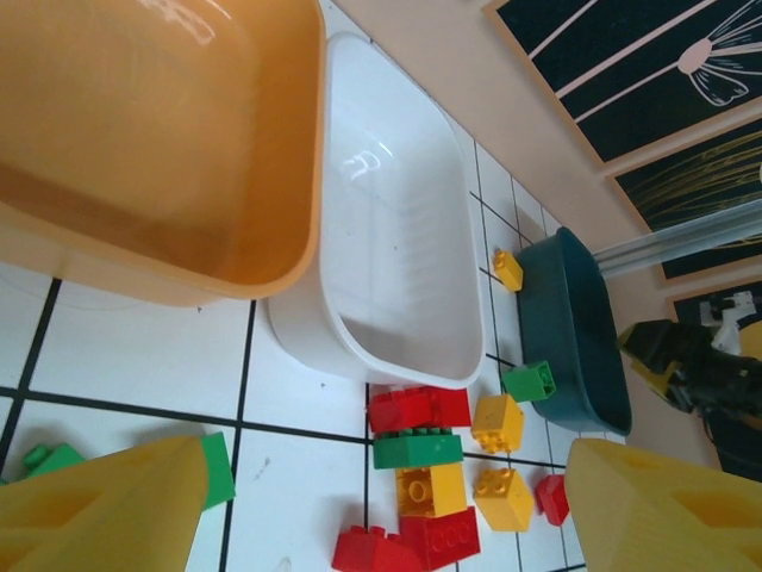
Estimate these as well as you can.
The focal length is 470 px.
Query: Please estimate how far the yellow lego located at [504, 499] lies ahead of the gripper tips along its pointing axis.
Result: Roughly 19.3 cm.
Query: What's the along-axis gap between the gripper tips and the red lego located at [372, 551]?
Result: Roughly 9.8 cm.
Query: From the fingertips, how far forward (along the gripper axis) is the orange tray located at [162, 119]?
Result: Roughly 21.0 cm.
Query: Must the end effector translate rightward to align with the orange tray? (yes/no)
Result: No.
Query: In tool terms, how much left/right and up/down until the tool tip points at the yellow lego located at [504, 499]?
Result: Right by 9.8 cm; down by 24.6 cm.
